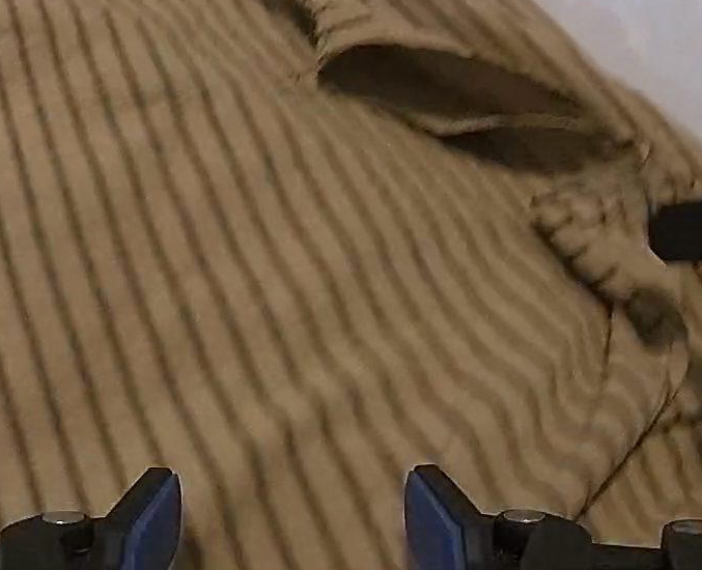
the spot at pixel (345, 95) compared to the tan striped garment at pixel (211, 190), nearer: the tan striped garment at pixel (211, 190)
the spot at pixel (289, 301) compared to the spot at pixel (61, 101), nearer: the spot at pixel (289, 301)
the spot at pixel (147, 179) compared to the spot at pixel (89, 373), nearer: the spot at pixel (89, 373)
